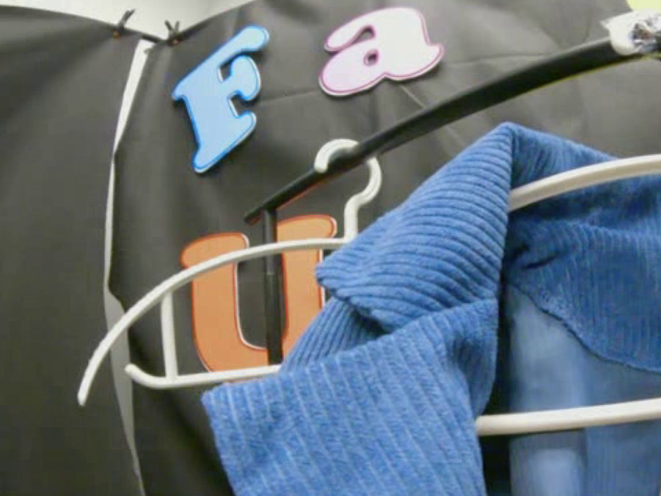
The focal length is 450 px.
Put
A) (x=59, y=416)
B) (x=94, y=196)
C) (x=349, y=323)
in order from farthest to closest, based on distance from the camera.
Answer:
1. (x=94, y=196)
2. (x=59, y=416)
3. (x=349, y=323)

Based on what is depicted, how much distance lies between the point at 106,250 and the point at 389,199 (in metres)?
0.587

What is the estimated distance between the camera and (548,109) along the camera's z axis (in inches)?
22.29

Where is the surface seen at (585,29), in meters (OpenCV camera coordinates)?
(0.379, -0.443, 0.558)

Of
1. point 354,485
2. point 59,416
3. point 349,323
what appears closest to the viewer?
point 354,485

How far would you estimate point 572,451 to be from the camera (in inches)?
4.65

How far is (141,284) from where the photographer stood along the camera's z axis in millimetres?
798

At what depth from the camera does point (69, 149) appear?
0.784 m

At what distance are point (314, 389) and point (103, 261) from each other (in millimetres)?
837

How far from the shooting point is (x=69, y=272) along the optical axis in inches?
28.89

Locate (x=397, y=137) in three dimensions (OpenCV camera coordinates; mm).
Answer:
(40, -84, 280)

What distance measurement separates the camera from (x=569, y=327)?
0.430 feet

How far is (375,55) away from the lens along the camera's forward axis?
712 millimetres

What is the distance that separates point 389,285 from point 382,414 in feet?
0.122

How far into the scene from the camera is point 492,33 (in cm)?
63.4

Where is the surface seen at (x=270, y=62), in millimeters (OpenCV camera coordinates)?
(-132, -418, 797)

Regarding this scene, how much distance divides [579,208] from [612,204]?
14 mm

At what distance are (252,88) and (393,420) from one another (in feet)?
2.704

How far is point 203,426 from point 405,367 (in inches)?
28.13

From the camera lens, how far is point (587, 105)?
53.8cm

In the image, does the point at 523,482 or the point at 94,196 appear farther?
the point at 94,196

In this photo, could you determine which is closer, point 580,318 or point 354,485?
point 354,485

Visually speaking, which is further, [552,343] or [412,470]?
[552,343]
